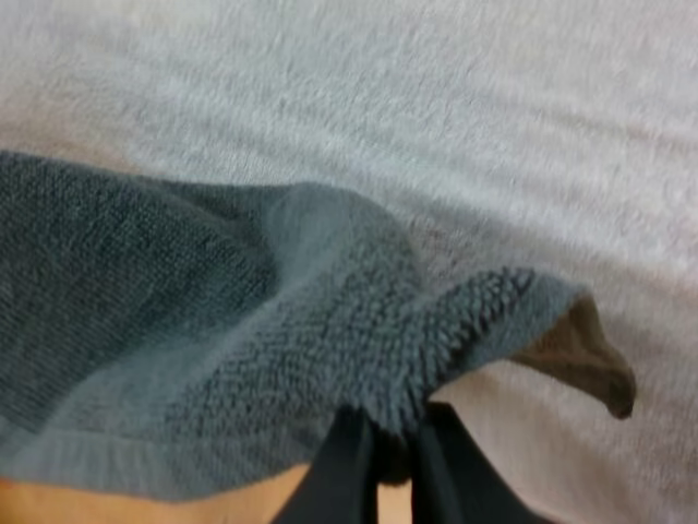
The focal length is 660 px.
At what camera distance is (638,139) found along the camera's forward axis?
1.155ft

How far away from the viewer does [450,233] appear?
384mm

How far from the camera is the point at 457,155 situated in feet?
1.27

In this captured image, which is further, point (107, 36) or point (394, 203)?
point (107, 36)

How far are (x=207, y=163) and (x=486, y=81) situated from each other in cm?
19.2

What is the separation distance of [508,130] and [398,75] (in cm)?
7.8

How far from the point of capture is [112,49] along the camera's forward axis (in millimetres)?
491

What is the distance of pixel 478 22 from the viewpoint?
39.0 centimetres

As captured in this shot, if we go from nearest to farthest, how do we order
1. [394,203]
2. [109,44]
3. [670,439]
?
1. [670,439]
2. [394,203]
3. [109,44]

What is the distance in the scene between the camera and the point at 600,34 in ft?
1.20

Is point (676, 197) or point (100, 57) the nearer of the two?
point (676, 197)

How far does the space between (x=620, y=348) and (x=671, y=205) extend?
0.255ft

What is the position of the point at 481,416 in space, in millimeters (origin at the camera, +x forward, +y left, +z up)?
(372, -70, -81)

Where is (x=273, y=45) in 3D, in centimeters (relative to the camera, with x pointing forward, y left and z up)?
(44.1, 5.5, 15.0)

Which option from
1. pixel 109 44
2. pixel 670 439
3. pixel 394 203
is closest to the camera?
pixel 670 439

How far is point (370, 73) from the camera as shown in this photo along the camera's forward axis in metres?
0.41

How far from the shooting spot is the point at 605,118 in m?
0.36

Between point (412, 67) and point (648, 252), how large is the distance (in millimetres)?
173

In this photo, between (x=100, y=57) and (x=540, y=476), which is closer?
(x=540, y=476)

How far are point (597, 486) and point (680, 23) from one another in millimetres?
246

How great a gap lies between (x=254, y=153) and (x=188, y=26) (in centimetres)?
11.0

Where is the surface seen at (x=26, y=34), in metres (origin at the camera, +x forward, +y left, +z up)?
(0.526, 0.260, 0.187)

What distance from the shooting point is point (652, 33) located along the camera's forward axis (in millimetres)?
354
